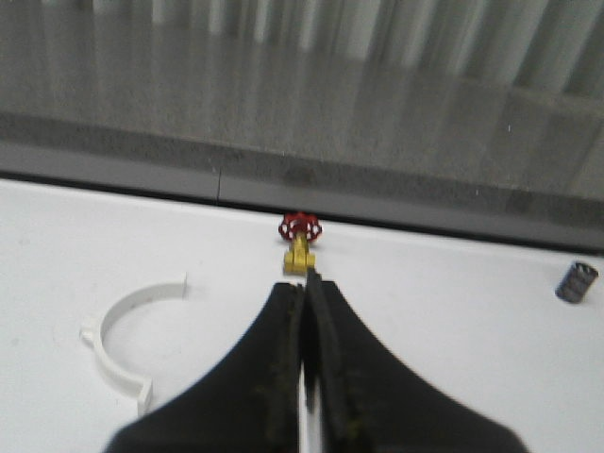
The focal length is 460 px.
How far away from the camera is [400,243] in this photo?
0.604 metres

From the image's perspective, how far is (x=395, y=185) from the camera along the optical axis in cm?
58.5

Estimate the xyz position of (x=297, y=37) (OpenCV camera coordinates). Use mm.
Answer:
(-11, -375, 1034)

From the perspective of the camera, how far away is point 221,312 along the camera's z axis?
453 mm

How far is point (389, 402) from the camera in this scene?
0.066 m

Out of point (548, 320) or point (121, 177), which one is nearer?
point (548, 320)

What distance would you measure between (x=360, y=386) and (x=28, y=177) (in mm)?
637

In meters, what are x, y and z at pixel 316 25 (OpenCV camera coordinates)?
(0.030, -0.393, 1.017)

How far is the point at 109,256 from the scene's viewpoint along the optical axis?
49.6cm

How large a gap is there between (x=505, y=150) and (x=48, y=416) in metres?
0.640

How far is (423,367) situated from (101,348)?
283mm

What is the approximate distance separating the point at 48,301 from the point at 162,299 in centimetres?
10.1

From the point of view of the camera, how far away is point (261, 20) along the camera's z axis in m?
1.008

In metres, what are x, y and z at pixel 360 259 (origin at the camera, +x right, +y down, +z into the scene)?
(0.069, 0.065, 0.562)

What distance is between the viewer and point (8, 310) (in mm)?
416

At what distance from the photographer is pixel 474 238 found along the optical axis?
64.1cm

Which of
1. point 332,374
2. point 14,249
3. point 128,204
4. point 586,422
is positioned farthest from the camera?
point 128,204

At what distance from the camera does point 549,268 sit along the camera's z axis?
605 mm

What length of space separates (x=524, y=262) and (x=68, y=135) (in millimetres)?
591

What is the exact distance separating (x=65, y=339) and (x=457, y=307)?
391 mm

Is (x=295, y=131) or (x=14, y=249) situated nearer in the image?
(x=14, y=249)

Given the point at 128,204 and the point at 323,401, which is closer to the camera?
the point at 323,401

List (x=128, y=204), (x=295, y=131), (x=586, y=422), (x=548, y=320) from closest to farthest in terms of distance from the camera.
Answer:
(x=586, y=422) < (x=548, y=320) < (x=128, y=204) < (x=295, y=131)
